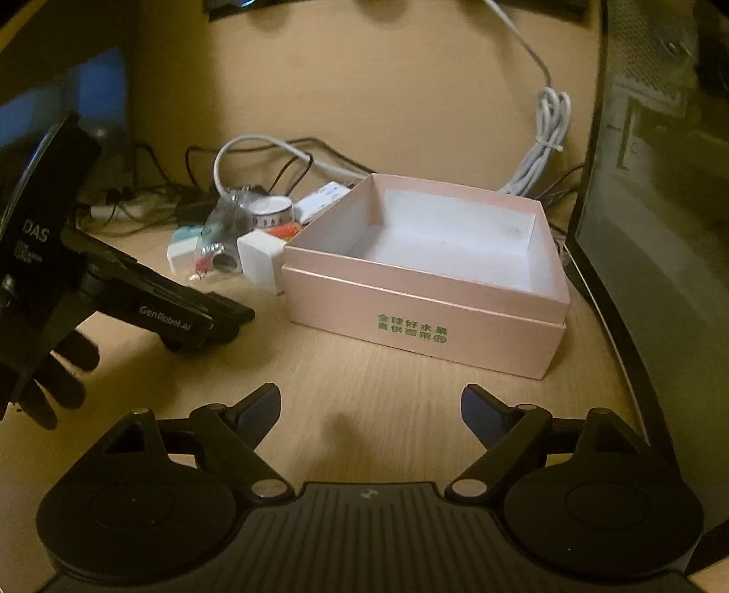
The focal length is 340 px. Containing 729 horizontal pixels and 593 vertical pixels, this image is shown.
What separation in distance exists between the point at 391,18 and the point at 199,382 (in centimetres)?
42.9

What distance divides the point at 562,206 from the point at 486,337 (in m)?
0.266

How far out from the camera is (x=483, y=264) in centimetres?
34.1

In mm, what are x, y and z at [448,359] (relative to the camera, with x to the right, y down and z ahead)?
(58, 36, 240)

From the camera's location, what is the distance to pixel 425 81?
33.5cm

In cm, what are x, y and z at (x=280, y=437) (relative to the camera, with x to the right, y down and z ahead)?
(-5.4, 7.9, 19.3)

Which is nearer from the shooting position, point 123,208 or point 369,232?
point 369,232

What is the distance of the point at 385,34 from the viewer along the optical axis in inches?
12.09

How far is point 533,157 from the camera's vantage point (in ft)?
1.057

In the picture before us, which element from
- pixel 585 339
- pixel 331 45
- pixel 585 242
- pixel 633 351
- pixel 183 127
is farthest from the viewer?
pixel 183 127

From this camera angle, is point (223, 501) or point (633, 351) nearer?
point (223, 501)

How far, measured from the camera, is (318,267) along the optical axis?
0.230 metres

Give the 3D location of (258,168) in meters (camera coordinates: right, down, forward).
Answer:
(-0.163, -0.207, 0.455)

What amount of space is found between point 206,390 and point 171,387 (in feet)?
0.099

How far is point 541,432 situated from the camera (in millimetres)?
75

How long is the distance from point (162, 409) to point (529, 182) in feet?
1.388

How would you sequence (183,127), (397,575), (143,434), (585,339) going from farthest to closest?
(183,127) > (585,339) > (143,434) > (397,575)

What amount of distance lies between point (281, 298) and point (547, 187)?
0.330 meters

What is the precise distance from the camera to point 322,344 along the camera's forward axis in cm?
25.6

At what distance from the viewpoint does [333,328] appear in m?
0.257

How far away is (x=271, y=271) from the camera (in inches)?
11.43

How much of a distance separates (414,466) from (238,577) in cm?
16.0
